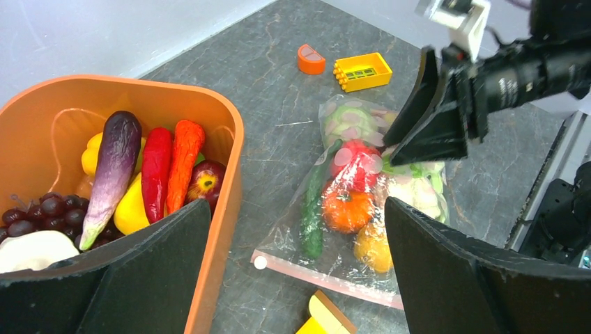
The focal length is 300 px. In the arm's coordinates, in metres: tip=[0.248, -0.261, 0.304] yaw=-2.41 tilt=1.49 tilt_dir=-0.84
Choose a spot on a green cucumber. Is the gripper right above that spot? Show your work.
Green cucumber: pixel (311, 225)
Where the gripper would land: (292, 309)
Gap right in the image ≈ 0.023 m
Gap up in the image ≈ 0.093 m
Image right, in the arm's axes = (cos(yaw), sin(yaw)) = (cos(-2.41), sin(-2.41)) = (-0.744, -0.668)
Image up, in the arm's axes = (-sin(yaw), cos(yaw)) = (0.668, -0.744)
Move = gap right * image right + gap up * image up = 0.023 * (-0.744, -0.668) + 0.093 * (0.668, -0.744) = (0.045, -0.085) m
Target = tip + move = (0.248, -0.261) + (0.045, -0.085) = (0.293, -0.346) m
Length of the move = sqrt(0.045^2 + (-0.085)^2) = 0.096 m
Lined up (within 0.02 m)? 0.096 >= 0.02, so no
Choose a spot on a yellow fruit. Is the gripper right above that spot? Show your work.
Yellow fruit: pixel (370, 250)
Where the gripper would land: (292, 309)
Gap right in the image ≈ 0.094 m
Gap up in the image ≈ 0.057 m
Image right, in the arm's axes = (cos(yaw), sin(yaw)) = (cos(-2.41), sin(-2.41)) = (-0.744, -0.668)
Image up, in the arm's axes = (-sin(yaw), cos(yaw)) = (0.668, -0.744)
Move = gap right * image right + gap up * image up = 0.094 * (-0.744, -0.668) + 0.057 * (0.668, -0.744) = (-0.032, -0.105) m
Target = tip + move = (0.248, -0.261) + (-0.032, -0.105) = (0.216, -0.366) m
Length of the move = sqrt((-0.032)^2 + (-0.105)^2) = 0.110 m
Lined up (within 0.02 m)? 0.110 >= 0.02, so no
